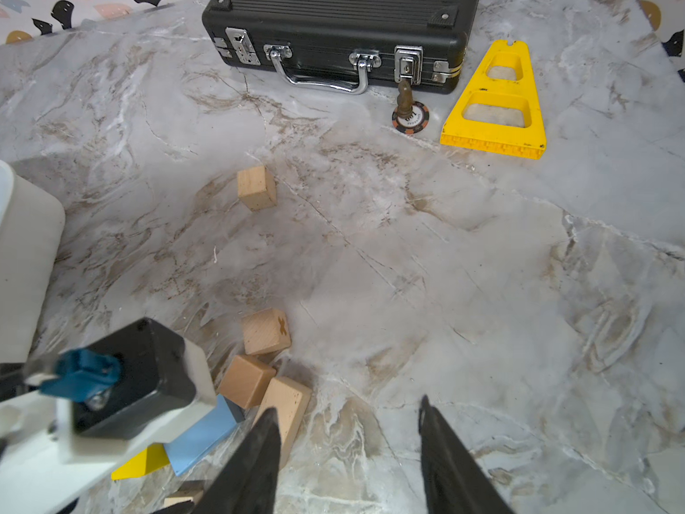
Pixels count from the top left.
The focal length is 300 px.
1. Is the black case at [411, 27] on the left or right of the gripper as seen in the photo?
Right
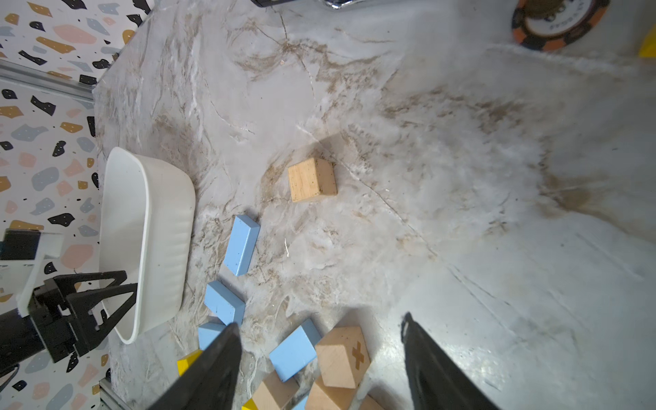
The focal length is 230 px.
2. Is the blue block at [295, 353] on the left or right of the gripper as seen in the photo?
Left
